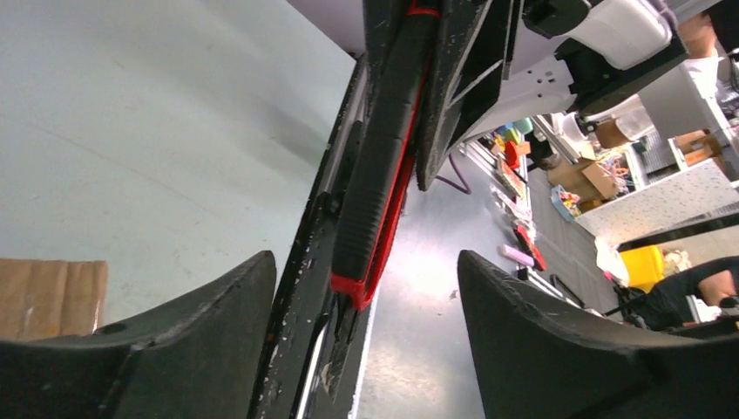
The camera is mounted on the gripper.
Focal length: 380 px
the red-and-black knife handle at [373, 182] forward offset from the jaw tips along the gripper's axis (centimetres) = 1.7
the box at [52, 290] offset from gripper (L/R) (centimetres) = left by 18.5
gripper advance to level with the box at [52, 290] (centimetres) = 2.2
